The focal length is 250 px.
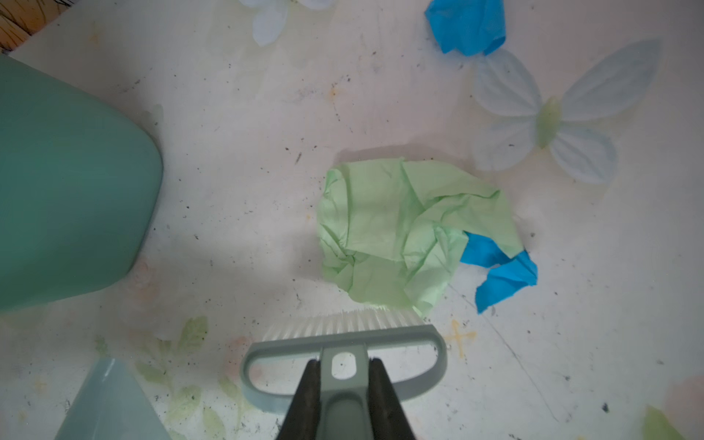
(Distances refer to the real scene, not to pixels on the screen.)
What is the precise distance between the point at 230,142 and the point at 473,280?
24.5cm

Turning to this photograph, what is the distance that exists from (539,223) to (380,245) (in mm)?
111

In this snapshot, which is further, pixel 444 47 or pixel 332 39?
pixel 332 39

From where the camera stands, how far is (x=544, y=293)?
0.17 m

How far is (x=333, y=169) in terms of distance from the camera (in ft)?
0.68

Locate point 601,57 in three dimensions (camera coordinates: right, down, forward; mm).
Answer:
(166, -107, 160)

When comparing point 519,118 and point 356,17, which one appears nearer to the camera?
point 519,118

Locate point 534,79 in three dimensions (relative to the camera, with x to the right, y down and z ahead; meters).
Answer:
(0.131, -0.099, 0.170)

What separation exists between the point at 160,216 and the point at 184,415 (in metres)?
0.20

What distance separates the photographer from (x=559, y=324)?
0.552ft

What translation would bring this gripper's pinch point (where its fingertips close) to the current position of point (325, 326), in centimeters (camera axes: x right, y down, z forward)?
(-0.8, -1.2, 1.5)

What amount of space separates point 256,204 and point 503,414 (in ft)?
0.83

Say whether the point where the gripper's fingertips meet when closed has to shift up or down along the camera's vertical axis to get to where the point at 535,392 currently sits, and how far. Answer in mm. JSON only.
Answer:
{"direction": "down", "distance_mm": 55}

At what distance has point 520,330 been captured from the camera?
175 millimetres

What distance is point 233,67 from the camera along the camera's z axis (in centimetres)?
23.8

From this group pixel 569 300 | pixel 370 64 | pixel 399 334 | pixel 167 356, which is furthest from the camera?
pixel 167 356

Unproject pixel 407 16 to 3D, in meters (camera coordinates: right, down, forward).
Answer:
(0.049, -0.158, 0.193)

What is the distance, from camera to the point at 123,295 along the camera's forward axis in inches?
11.24

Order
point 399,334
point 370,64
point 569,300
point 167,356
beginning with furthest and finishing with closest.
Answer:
point 167,356, point 370,64, point 569,300, point 399,334

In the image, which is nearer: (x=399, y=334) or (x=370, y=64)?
(x=399, y=334)

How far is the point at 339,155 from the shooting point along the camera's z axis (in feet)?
0.69

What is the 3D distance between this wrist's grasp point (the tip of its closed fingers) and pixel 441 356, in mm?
43

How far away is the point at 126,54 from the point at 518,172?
409 millimetres

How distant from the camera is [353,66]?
0.674ft

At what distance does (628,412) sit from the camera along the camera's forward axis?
159mm

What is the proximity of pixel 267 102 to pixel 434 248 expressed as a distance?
0.626 ft

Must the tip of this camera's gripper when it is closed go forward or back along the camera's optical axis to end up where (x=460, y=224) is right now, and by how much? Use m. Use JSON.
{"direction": "forward", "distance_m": 0.079}
